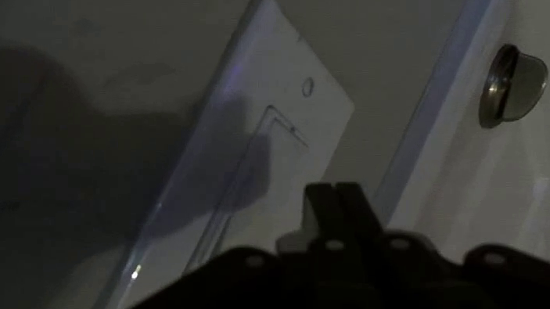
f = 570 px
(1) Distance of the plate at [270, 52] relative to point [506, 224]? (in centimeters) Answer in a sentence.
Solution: That's roughly 52.0 centimeters.
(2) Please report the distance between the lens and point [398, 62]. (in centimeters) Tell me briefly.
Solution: Roughly 27.7 centimeters from the viewpoint.
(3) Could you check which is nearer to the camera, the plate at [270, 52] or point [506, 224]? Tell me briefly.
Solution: The plate at [270, 52], I think.
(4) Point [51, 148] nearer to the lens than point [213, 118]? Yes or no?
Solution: Yes
